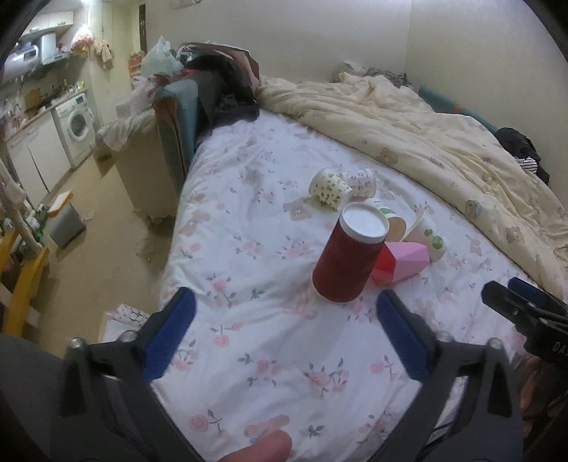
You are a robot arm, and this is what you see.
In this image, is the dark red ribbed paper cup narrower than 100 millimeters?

Yes

